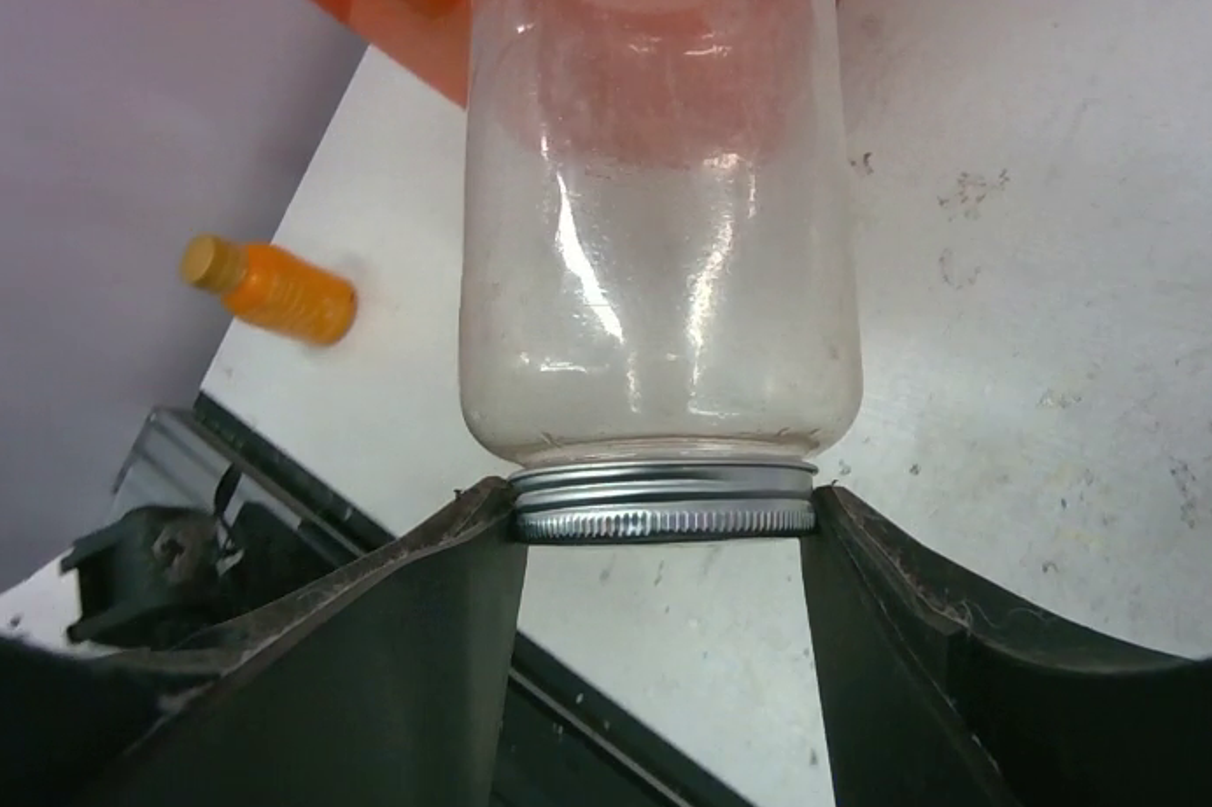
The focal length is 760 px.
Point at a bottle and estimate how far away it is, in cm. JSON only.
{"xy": [282, 294], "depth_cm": 57.2}
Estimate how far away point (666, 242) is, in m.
0.11
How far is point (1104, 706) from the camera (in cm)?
4.6
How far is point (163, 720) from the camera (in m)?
0.05
